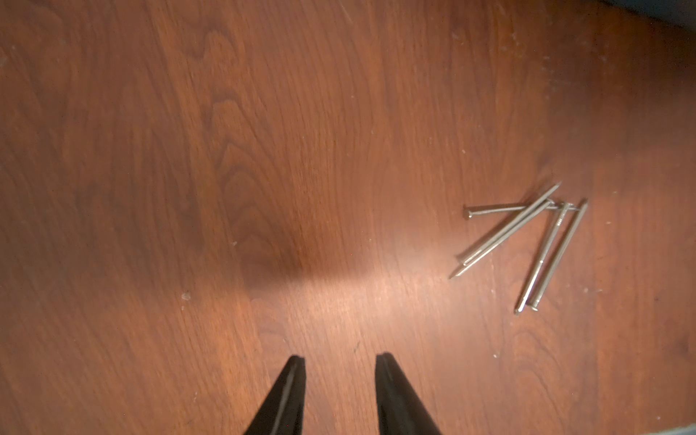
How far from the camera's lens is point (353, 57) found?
0.137 meters

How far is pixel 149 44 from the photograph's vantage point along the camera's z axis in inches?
5.15

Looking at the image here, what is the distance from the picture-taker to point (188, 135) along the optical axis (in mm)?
138

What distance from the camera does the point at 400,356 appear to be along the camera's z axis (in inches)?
6.50

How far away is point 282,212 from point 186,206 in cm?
5.6

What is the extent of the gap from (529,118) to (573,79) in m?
0.032

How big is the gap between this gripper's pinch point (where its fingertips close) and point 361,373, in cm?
8.6

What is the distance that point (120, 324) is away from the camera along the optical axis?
153 millimetres

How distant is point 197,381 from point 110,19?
0.204 metres

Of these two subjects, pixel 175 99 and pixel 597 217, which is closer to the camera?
pixel 175 99

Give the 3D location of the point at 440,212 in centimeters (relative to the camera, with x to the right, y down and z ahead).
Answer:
(6.0, -0.4, 15.2)

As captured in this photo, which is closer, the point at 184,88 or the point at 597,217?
the point at 184,88

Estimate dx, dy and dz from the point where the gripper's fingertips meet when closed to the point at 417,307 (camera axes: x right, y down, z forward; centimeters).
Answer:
(4.8, 0.4, 6.5)

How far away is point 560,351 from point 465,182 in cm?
13.4

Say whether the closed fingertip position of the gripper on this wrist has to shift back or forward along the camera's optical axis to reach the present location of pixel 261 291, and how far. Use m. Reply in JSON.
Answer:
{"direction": "forward", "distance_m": 0.058}

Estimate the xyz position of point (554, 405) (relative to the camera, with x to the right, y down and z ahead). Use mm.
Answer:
(153, 127, 177)

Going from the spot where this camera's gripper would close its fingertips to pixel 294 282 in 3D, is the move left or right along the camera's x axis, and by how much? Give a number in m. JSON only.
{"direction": "left", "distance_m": 0.031}

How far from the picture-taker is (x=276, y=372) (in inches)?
6.39

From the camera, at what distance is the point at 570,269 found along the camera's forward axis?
16.1 cm

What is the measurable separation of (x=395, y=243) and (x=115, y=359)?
0.192 m

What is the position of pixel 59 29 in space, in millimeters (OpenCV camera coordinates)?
(-150, -94, 128)

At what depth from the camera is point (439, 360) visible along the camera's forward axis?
6.58 inches

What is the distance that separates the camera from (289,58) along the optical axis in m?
0.135

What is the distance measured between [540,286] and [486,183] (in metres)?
0.076
